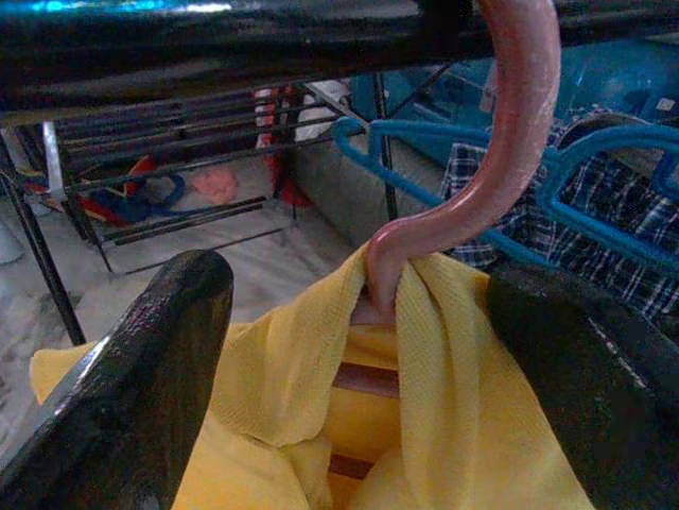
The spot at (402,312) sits 8.7 cm from the camera.
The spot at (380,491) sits 10.4 cm from the camera.
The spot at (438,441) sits 9.4 cm from the camera.
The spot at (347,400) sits 11.2 cm from the camera.
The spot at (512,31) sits 6.2 cm from the camera.
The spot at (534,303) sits 8.1 cm from the camera.
